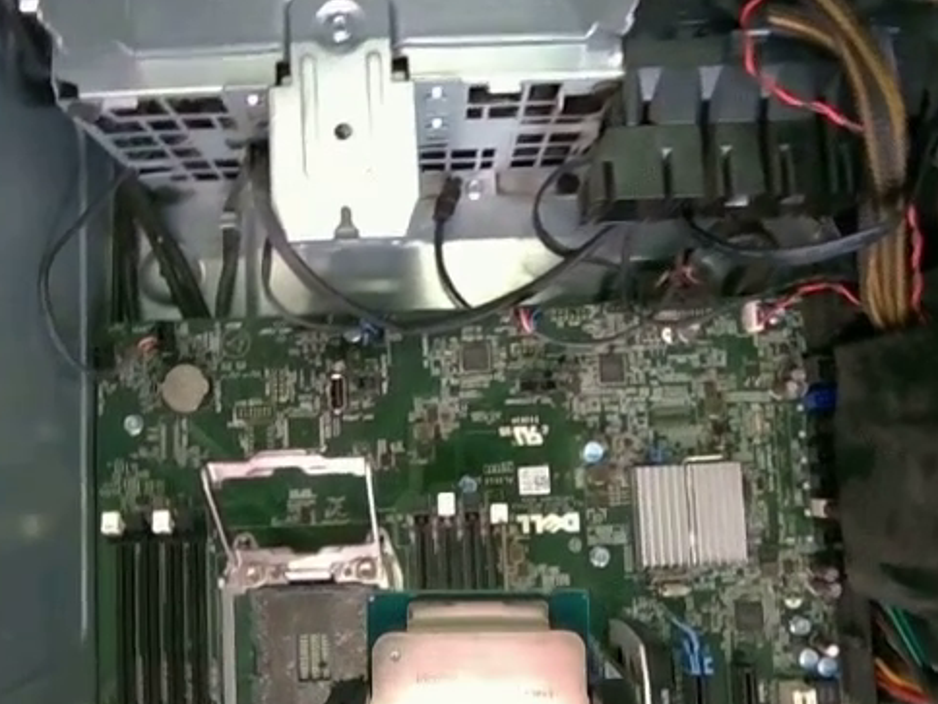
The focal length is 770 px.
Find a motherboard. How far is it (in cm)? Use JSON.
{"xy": [588, 452], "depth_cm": 32.3}
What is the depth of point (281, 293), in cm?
34.4
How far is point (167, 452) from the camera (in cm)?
32.6
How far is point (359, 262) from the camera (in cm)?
34.6
